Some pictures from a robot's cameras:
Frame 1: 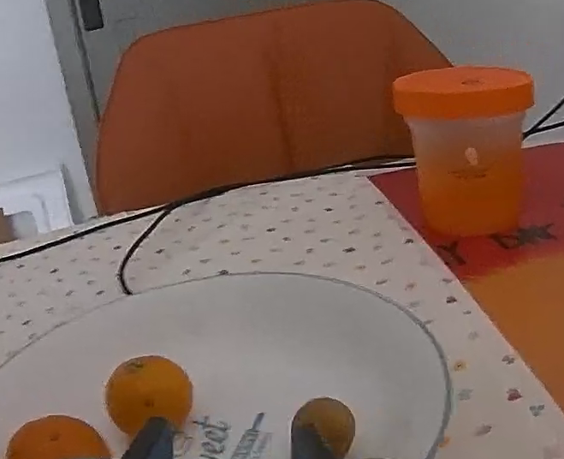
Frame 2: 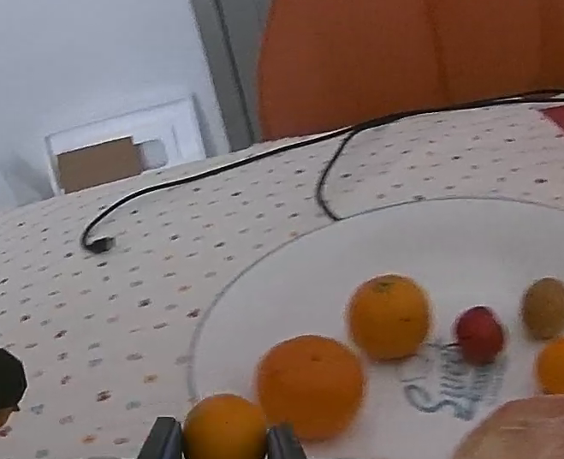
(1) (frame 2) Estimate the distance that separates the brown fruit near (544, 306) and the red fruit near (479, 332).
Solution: That's roughly 3.3 centimetres.
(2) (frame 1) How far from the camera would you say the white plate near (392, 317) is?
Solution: Looks like 27.7 centimetres.
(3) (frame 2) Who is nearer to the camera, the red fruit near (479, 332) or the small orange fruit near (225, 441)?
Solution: I'd say the small orange fruit.
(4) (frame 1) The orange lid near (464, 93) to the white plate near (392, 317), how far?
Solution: Straight line: 18.2 centimetres.
